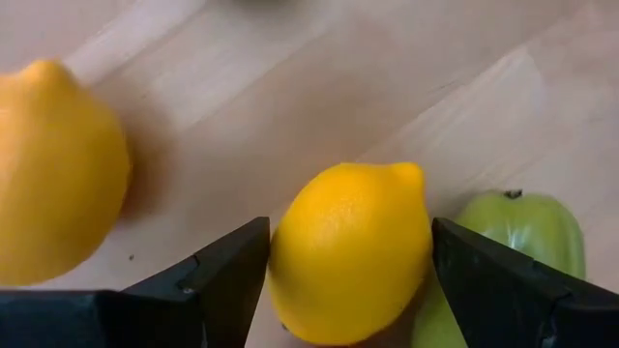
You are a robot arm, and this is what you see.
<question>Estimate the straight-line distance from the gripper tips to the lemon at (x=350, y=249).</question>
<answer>0.8 in away.</answer>
